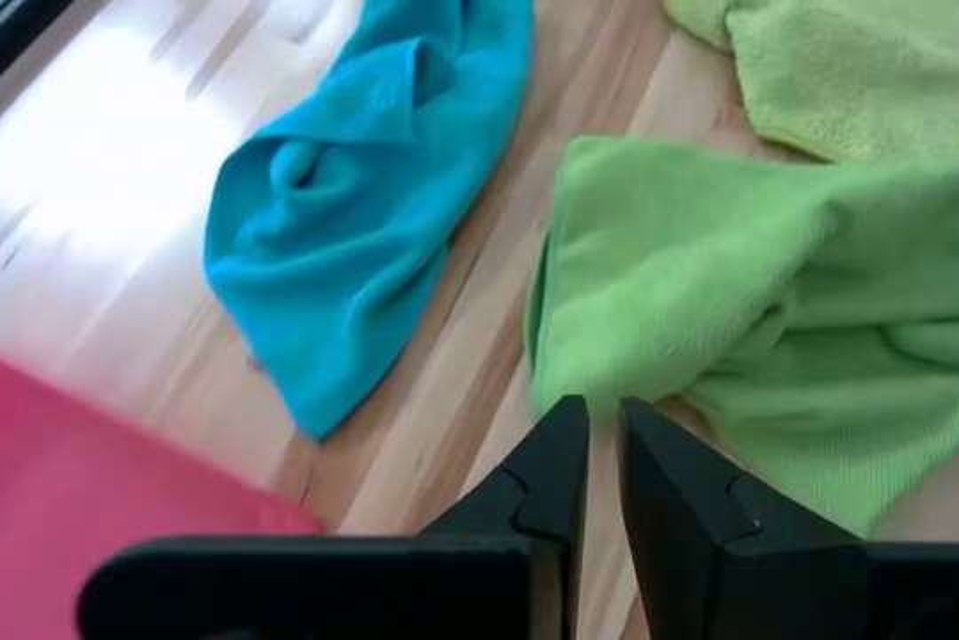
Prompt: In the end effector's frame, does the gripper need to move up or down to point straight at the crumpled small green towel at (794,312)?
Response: Down

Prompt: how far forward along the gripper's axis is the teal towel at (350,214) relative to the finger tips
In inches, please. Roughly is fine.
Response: Approx. 8 inches

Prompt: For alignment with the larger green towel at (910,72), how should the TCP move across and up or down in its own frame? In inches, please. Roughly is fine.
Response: 8 inches right, then 3 inches up

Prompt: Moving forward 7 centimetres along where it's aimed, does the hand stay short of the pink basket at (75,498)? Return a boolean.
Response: True

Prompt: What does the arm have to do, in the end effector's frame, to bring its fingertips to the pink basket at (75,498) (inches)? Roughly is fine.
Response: 10 inches left, then 5 inches down, then 5 inches forward

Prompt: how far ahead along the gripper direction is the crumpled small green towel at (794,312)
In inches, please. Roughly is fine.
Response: Approx. 5 inches

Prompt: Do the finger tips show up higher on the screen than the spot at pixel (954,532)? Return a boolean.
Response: True

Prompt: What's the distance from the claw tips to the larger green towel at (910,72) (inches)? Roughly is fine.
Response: Approx. 13 inches

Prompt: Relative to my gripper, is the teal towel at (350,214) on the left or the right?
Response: Left

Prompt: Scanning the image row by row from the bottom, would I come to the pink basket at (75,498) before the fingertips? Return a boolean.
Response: True

